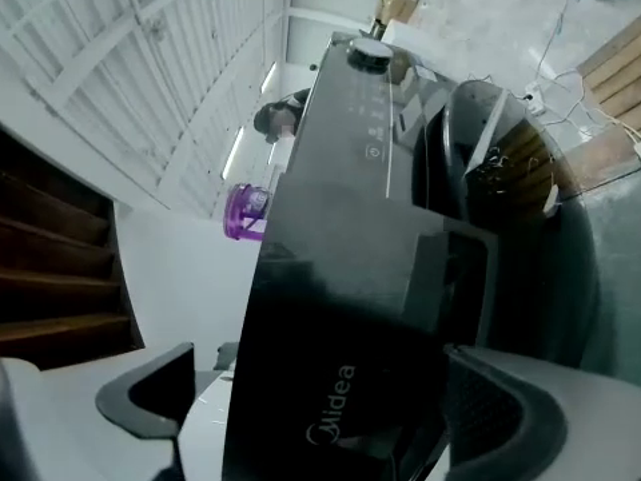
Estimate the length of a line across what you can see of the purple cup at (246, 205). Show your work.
Physical size ≈ 15.1 cm
Edges: (240, 239), (250, 184)
Apparent size = sqrt((250 - 240)^2 + (239 - 184)^2) = 56 px
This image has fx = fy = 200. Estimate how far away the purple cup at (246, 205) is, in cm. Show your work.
Distance = focal length * physical size / apparent size = 200 * 15.1 / 56 = 53.9 cm
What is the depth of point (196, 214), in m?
3.36
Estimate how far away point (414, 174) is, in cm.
18.1
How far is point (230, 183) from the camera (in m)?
4.50
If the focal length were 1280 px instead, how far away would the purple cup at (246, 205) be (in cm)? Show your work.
Distance = focal length * physical size / apparent size = 1280 * 15.1 / 56 = 345.1 cm
